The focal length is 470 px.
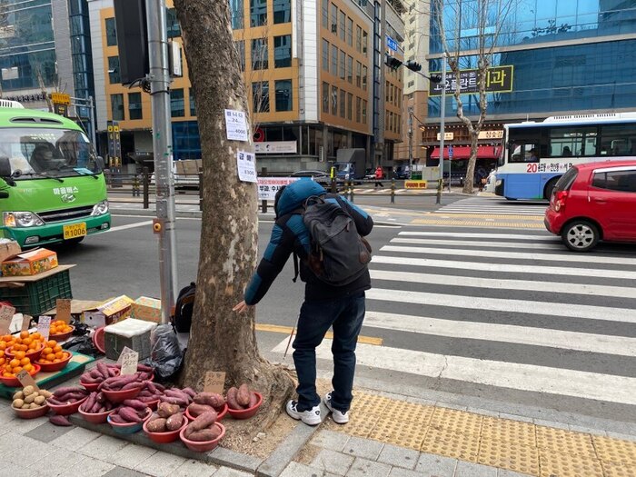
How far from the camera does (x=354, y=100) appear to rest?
53.1 metres

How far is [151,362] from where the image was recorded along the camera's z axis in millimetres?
3736

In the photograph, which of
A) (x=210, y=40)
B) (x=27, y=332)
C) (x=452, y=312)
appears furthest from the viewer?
(x=452, y=312)

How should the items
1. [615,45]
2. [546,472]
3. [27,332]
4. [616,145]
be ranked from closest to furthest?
[546,472] → [27,332] → [616,145] → [615,45]

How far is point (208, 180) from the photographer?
3.35 m

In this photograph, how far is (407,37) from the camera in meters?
68.2

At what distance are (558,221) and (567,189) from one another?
65cm

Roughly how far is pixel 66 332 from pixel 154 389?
6.19 ft

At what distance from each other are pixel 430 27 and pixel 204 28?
45.2 metres

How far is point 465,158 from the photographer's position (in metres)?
44.1

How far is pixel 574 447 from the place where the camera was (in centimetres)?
298

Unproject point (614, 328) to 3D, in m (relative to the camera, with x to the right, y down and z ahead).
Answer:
(3.44, 1.04, 5.45)

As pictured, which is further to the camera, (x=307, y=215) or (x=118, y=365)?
(x=118, y=365)

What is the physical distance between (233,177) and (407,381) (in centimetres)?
242

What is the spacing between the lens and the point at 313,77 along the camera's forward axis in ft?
138

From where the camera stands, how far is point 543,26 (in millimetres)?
38031

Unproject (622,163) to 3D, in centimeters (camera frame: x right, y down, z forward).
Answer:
(580, -143, 893)

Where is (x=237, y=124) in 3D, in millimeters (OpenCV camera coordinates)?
(-572, -815, 3342)

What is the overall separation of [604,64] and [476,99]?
31.9ft

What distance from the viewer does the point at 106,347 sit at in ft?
14.2

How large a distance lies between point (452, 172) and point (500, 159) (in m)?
22.7

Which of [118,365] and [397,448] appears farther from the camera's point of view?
[118,365]

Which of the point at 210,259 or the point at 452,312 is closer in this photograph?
the point at 210,259
